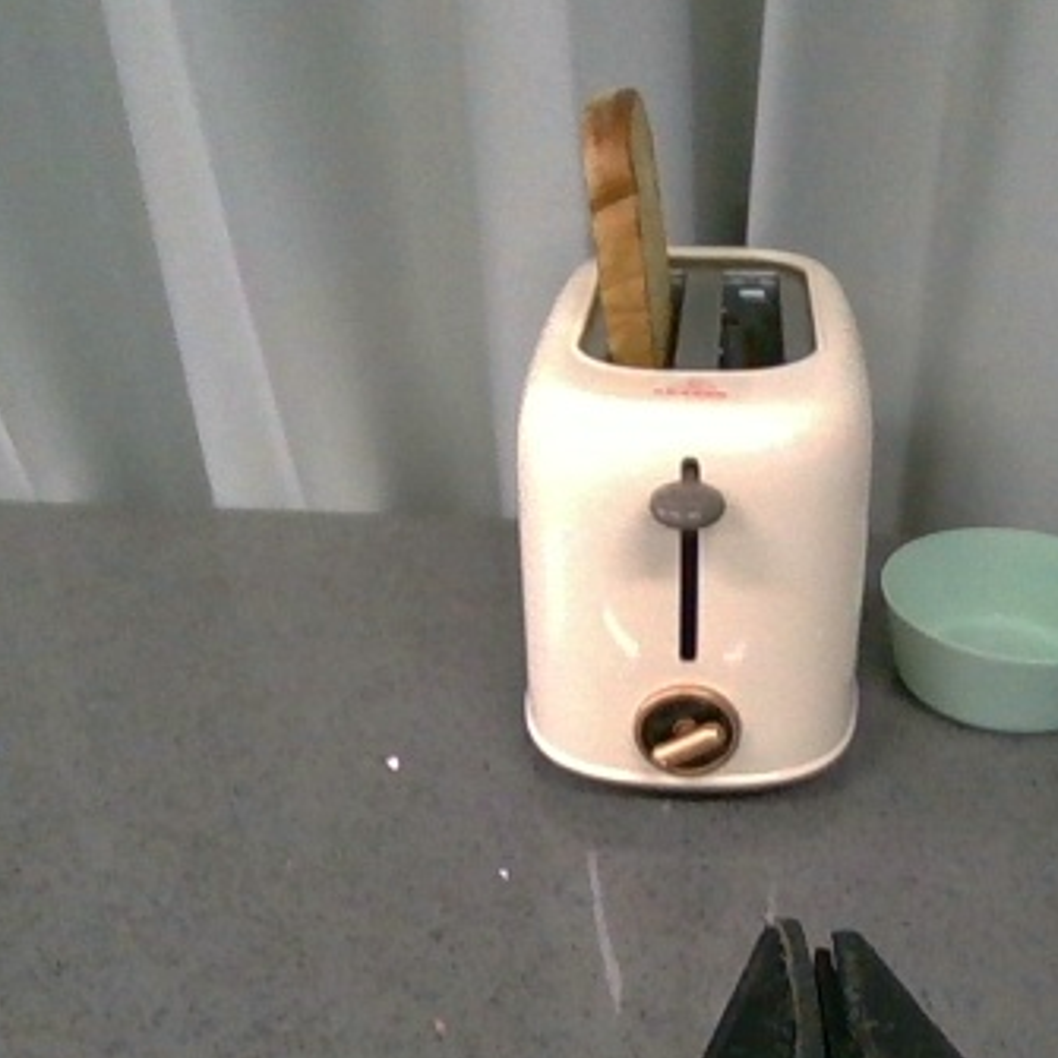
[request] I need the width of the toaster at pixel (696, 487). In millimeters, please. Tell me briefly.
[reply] About 123 millimeters, judging by the image.
